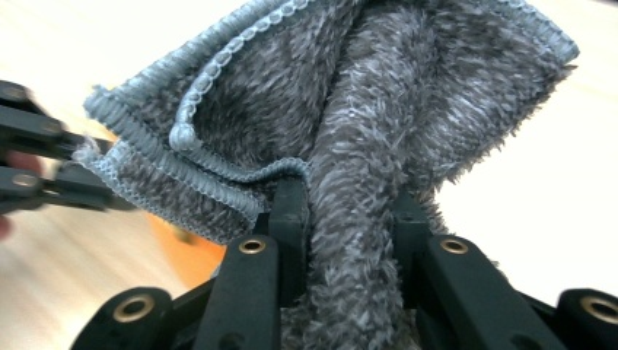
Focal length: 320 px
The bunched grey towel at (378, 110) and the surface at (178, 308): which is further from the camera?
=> The bunched grey towel at (378, 110) is further.
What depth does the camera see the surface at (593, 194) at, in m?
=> About 0.222 m from the camera.
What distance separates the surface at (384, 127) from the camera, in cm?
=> 8.3 cm from the camera.
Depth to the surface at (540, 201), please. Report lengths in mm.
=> It's 222 mm away.
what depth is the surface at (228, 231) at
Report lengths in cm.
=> 9.2 cm from the camera.
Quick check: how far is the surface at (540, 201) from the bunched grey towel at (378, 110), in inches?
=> Best guess: 8.0 in.
